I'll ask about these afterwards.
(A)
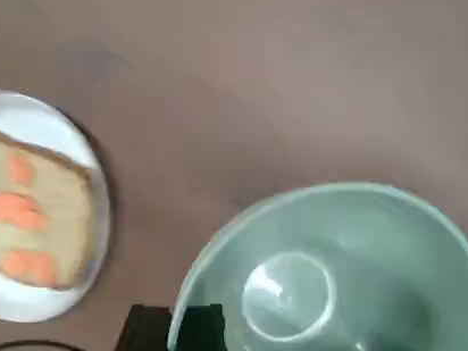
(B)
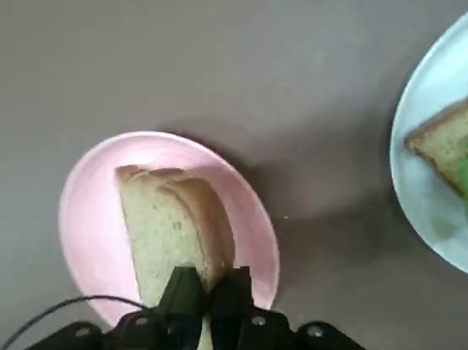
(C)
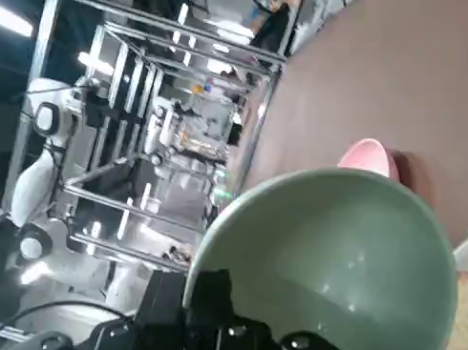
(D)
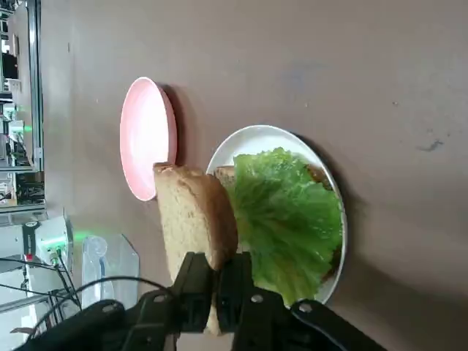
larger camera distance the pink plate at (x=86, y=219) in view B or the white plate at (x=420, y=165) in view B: the pink plate
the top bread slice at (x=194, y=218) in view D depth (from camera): 143 millimetres
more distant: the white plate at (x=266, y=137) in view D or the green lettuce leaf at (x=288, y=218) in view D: the white plate
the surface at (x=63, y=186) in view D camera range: 1220 millimetres
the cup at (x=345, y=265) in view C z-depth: 175 millimetres
